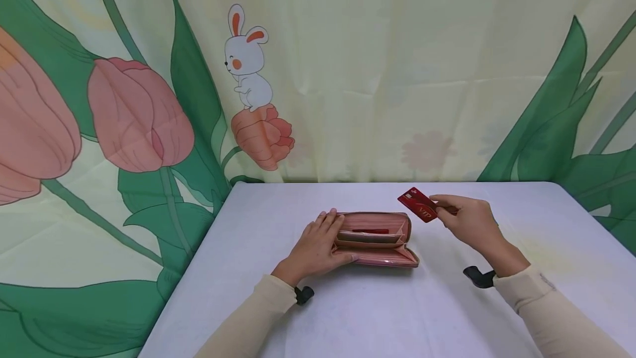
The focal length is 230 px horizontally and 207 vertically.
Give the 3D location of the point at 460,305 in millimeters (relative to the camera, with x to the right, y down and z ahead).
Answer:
(290, 276, 461)

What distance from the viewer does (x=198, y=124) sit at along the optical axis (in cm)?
65.0

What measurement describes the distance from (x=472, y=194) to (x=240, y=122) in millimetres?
722

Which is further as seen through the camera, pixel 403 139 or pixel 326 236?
pixel 403 139

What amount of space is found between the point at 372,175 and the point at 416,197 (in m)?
0.29

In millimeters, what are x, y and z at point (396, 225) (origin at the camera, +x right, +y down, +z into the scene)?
(187, 117, 532)

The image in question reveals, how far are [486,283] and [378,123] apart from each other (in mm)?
454

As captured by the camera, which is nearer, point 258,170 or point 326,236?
point 326,236

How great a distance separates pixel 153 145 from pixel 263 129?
0.916 feet

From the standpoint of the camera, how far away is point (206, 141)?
701 millimetres

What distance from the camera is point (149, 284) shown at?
509 millimetres

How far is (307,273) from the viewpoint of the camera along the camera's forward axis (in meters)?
0.43

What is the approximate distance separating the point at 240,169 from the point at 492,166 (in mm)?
803

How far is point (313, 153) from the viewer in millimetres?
738

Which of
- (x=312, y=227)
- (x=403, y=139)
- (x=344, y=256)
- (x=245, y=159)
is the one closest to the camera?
(x=344, y=256)

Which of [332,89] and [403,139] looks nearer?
[332,89]

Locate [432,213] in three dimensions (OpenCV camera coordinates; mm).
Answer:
(250, 79, 493)

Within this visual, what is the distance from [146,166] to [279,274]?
0.40 metres

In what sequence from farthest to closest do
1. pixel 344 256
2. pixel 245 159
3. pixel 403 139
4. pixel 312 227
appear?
pixel 245 159 → pixel 403 139 → pixel 312 227 → pixel 344 256

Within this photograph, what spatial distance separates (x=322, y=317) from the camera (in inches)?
18.37

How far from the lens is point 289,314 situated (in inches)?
18.74

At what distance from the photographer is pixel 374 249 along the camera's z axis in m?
0.55

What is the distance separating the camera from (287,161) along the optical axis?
0.79 metres
